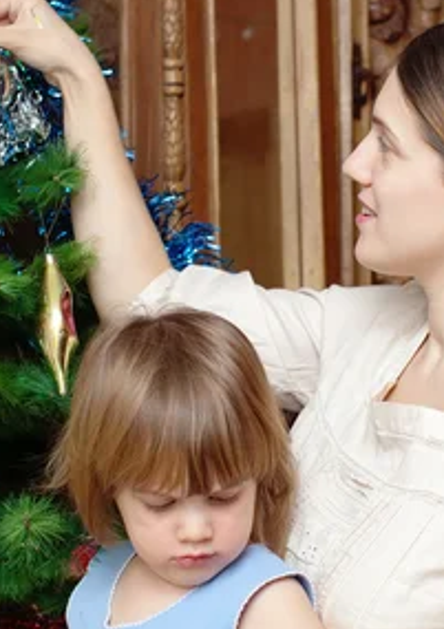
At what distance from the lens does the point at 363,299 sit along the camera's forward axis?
1.97 metres

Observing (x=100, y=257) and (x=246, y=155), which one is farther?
(x=246, y=155)

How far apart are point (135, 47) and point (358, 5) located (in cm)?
51

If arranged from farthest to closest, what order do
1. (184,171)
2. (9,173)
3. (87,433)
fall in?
(184,171)
(9,173)
(87,433)

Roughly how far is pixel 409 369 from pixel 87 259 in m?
0.40

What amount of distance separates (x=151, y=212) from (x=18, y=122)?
267 millimetres

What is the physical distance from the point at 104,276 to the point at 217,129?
58 centimetres

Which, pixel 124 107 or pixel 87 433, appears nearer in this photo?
pixel 87 433

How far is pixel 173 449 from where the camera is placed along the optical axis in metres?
1.51

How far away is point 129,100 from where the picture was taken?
2.39 metres

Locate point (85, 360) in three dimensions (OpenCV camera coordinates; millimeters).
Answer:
(-139, 47, 1647)

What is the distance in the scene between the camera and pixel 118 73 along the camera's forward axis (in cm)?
242

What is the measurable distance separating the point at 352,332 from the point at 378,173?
28cm

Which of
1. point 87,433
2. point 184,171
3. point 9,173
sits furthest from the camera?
point 184,171

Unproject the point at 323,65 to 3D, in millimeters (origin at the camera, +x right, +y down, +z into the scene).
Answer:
(168, -413, 2661)

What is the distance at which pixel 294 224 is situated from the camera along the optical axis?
264 centimetres

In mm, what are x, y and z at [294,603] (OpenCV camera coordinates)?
(70, 277, 1544)

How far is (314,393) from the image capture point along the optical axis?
1905mm

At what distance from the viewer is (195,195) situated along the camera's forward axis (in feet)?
7.81

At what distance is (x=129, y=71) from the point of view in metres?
2.40

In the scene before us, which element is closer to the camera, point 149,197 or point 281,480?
point 281,480

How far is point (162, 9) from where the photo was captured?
2.37 m

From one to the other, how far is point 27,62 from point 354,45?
95 cm
